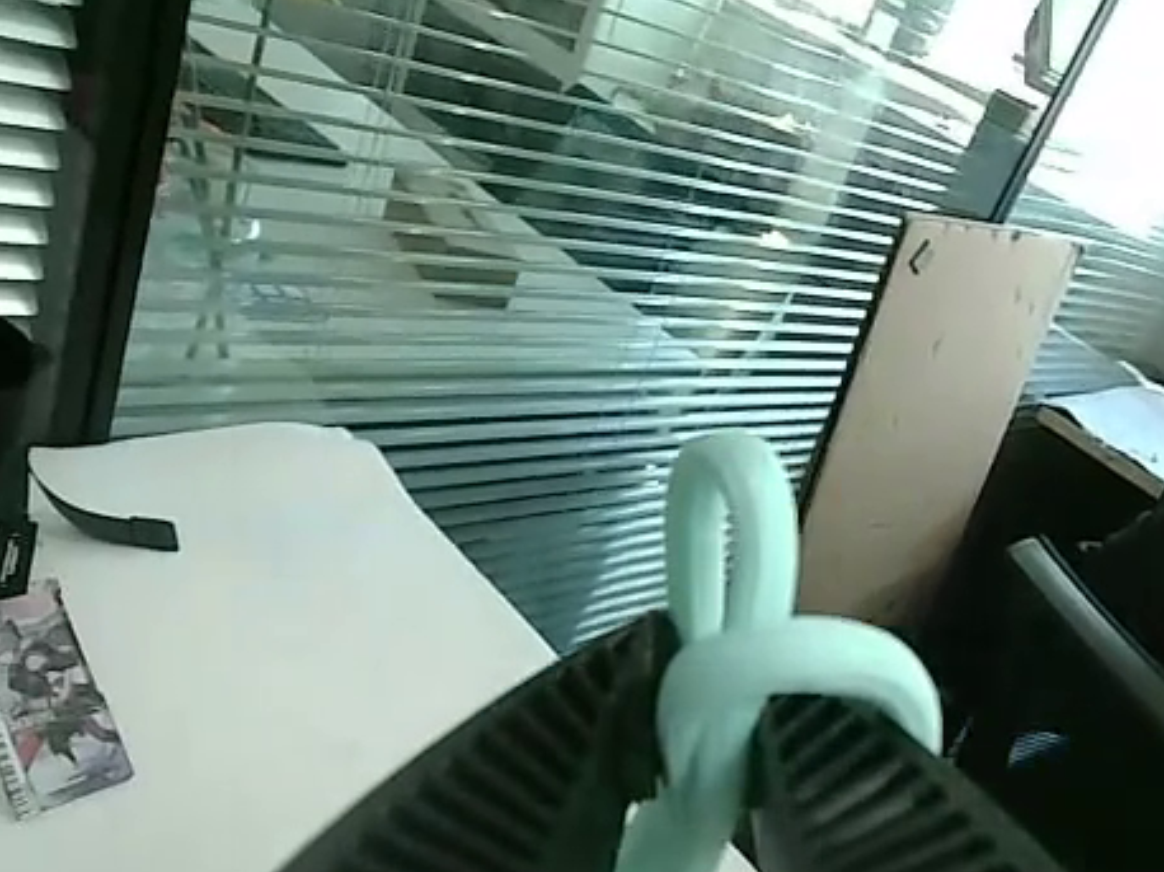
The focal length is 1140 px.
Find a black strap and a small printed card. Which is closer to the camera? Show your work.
Black strap: at (146, 532), depth: about 66.7 cm
Small printed card: at (29, 695), depth: about 50.6 cm
Depths: 50.6 < 66.7
Answer: small printed card
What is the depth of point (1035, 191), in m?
1.448
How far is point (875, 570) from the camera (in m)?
1.544
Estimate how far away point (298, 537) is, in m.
0.725
